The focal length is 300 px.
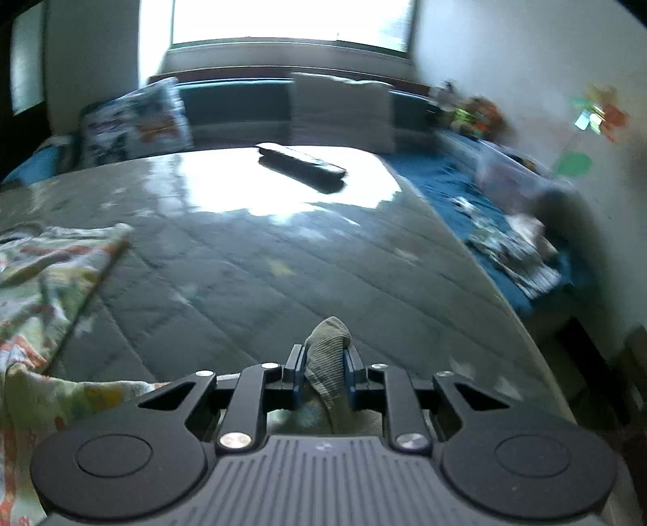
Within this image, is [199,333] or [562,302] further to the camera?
[562,302]

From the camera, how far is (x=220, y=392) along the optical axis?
3.01 inches

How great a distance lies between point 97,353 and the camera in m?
0.154

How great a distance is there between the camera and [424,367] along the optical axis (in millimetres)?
178

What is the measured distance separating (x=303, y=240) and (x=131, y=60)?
6.525 ft

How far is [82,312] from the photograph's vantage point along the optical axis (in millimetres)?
176

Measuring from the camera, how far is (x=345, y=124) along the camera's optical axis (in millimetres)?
1521

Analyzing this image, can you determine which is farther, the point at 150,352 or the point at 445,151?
the point at 445,151

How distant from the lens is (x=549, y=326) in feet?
2.864

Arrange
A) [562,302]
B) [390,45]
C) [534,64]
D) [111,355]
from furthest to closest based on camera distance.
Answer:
1. [390,45]
2. [534,64]
3. [562,302]
4. [111,355]

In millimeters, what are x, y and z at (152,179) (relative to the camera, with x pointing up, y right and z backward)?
(143, -245, -361)

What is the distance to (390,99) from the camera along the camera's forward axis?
59.98 inches

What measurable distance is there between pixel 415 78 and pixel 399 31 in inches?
20.20

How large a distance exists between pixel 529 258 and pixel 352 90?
128.5 centimetres

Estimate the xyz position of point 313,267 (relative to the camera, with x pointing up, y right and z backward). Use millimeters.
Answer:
(10, -8, -244)

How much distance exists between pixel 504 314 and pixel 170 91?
5.815 ft

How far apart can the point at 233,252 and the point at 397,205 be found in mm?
206

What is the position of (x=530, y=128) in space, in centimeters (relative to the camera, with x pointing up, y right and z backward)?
(76.7, 104.4, -110.3)

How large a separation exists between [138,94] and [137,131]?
0.827 feet

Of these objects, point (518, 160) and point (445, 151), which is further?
point (445, 151)

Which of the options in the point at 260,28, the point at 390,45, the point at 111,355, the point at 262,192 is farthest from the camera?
the point at 390,45

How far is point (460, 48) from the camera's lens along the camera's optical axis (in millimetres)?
1428

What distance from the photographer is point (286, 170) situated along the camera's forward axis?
1.316 ft
